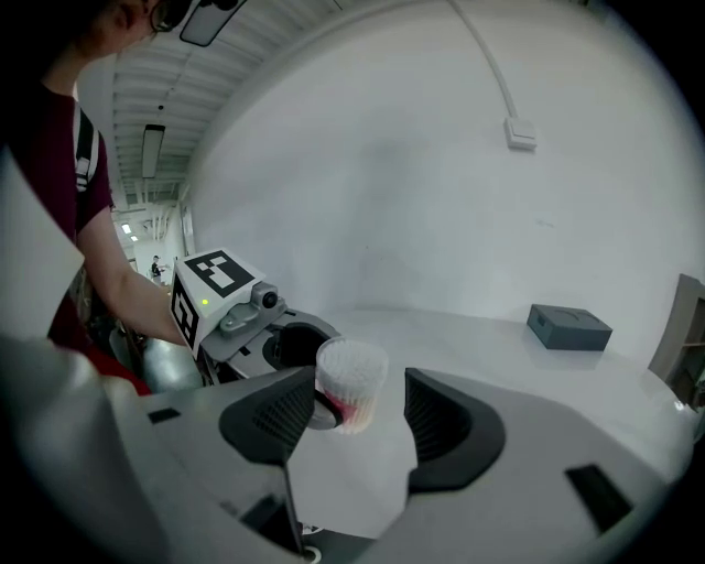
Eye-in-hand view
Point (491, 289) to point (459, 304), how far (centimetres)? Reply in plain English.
Straight-line distance, point (491, 289) to point (459, 304): 11.4 cm.
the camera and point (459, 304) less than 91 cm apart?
Yep
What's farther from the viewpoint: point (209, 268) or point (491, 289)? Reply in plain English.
Between point (209, 268) and point (491, 289), the greater distance from the camera belongs to point (491, 289).
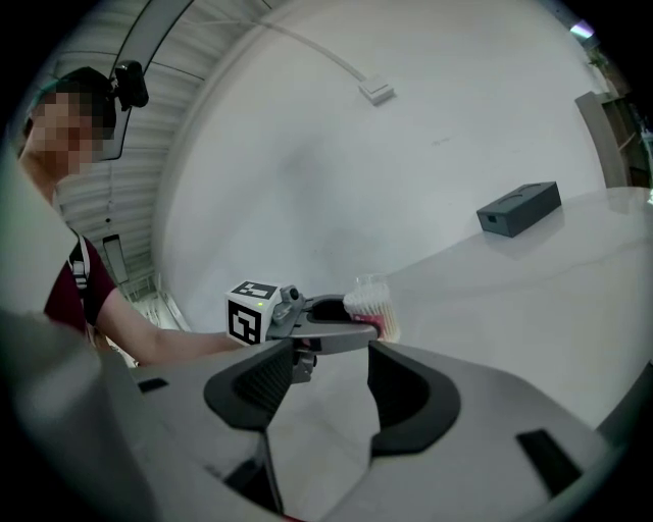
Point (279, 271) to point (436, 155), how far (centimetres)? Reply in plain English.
Straight-line distance, point (279, 271) to point (436, 155): 77.8 cm.
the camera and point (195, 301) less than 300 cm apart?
Yep
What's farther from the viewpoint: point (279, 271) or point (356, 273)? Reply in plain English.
Between point (279, 271) and point (356, 273), the greater distance from the camera belongs to point (279, 271).
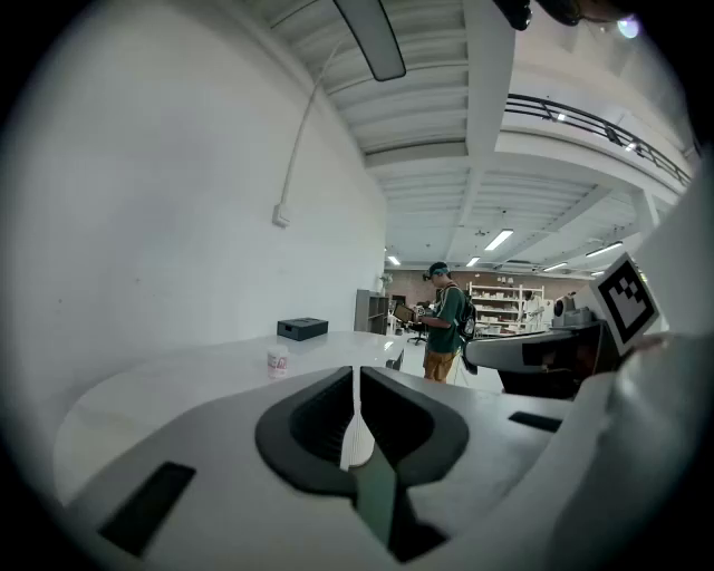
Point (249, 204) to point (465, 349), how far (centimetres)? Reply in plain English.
Straight-line distance, point (249, 204) to point (465, 349): 82.9 cm.
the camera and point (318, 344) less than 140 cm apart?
Yep
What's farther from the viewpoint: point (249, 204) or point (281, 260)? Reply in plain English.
Between point (249, 204) and point (281, 260), the greater distance from the camera belongs to point (281, 260).
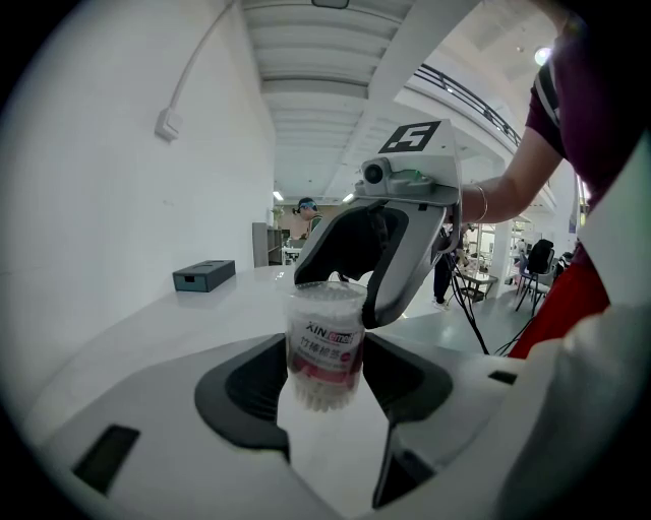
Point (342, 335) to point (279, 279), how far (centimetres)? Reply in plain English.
Straight-line distance, point (342, 335) to point (279, 279): 60.1 cm.
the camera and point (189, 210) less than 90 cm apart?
Yep
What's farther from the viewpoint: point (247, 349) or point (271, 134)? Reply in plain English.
Between point (247, 349) and point (271, 134), the greater distance from the camera belongs to point (271, 134).
